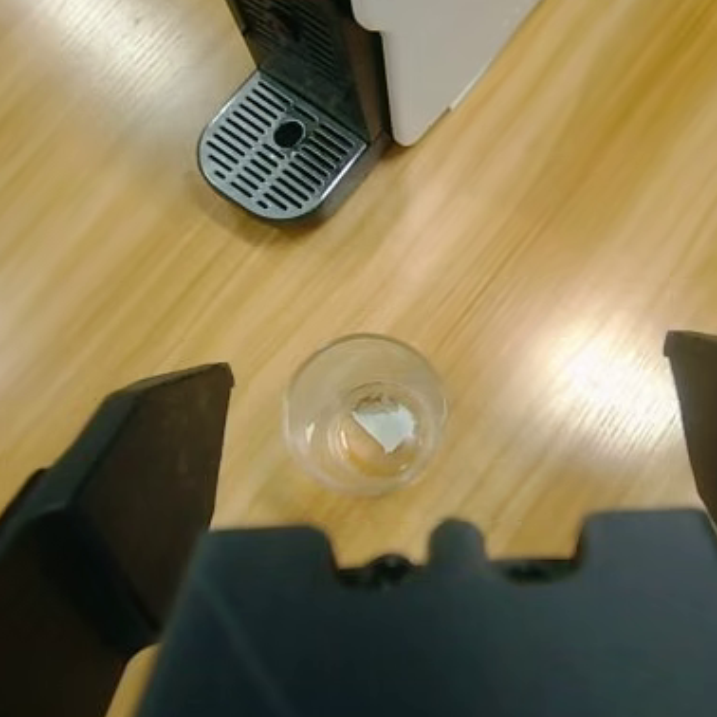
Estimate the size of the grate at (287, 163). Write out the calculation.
Physical size ≈ 8.3 cm
Opposite edges: (216, 116), (331, 192)
Apparent size = √((331 - 216)² + (192 - 116)²) = 138 px
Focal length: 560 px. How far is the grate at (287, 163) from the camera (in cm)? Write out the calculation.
Distance from the camera = focal length × physical size / apparent size = 560 × 8.3 / 138 = 33.7 cm
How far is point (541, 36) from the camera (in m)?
0.370
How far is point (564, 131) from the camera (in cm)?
35.9
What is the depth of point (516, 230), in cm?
34.7
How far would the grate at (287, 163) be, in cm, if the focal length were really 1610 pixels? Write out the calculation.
Distance from the camera = focal length × physical size / apparent size = 1610 × 8.3 / 138 = 96.8 cm
